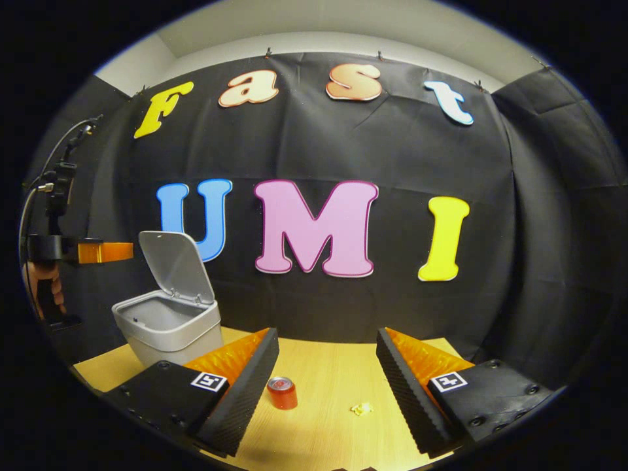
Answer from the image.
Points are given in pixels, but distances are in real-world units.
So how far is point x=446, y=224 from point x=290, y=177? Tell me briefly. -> Around 497 mm, point to point.
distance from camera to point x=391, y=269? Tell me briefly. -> Maybe 581 mm.
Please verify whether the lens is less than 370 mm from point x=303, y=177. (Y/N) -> N.
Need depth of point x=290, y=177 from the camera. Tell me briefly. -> Estimated at 579 mm.
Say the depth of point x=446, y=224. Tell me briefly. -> Looks like 542 mm.
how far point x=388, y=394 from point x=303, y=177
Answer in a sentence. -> That's roughly 753 mm.
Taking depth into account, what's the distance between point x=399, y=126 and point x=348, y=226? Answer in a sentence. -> That's roughly 404 mm.
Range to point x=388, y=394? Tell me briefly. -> About 385 mm from the camera.
